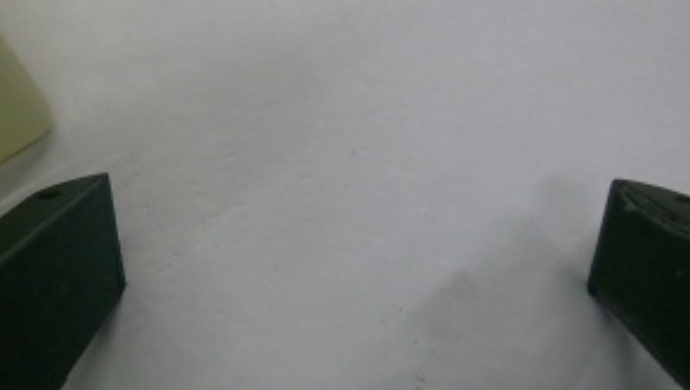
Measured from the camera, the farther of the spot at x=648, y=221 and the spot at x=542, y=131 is the spot at x=542, y=131.
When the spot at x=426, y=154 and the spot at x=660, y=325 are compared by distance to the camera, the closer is the spot at x=660, y=325.
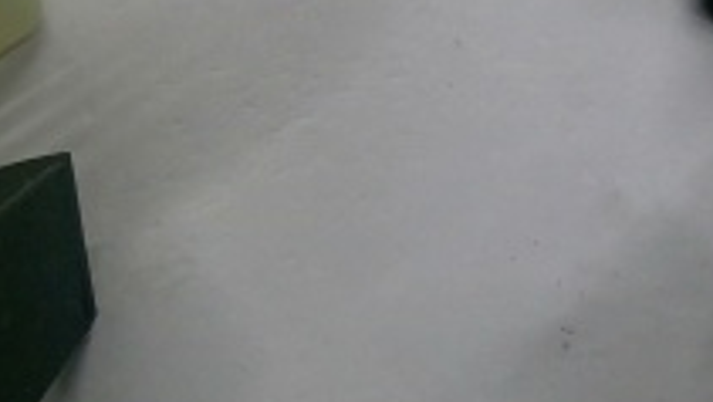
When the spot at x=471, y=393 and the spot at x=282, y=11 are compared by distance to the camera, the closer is the spot at x=471, y=393.
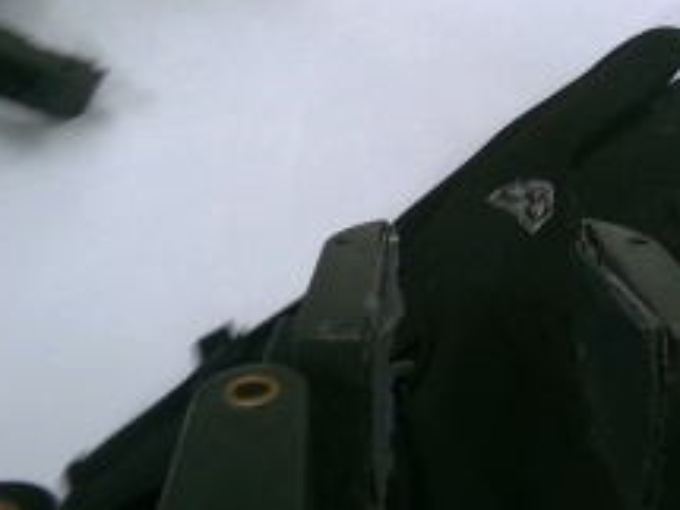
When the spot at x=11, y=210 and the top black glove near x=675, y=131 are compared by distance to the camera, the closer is the top black glove near x=675, y=131.
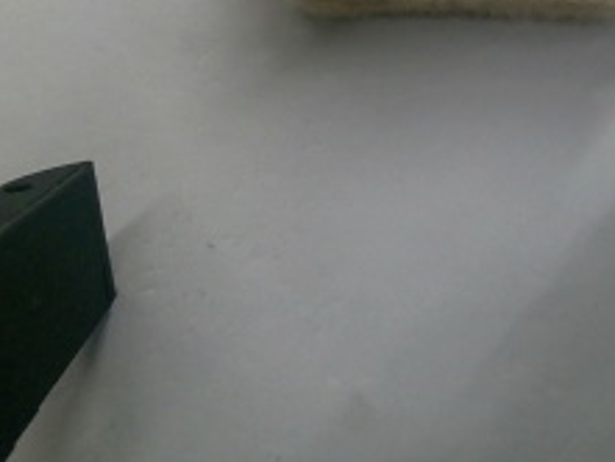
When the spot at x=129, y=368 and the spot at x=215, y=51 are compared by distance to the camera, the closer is the spot at x=129, y=368.
